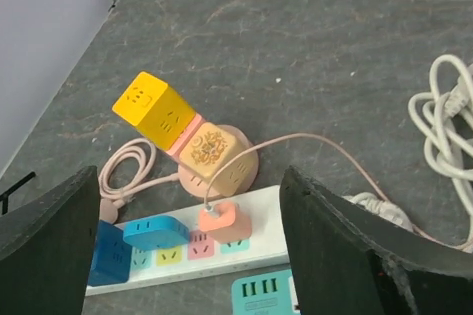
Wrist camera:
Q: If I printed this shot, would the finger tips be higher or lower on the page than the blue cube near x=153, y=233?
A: higher
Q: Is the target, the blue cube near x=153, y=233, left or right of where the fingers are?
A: left
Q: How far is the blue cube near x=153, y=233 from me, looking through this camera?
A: about 18.2 in
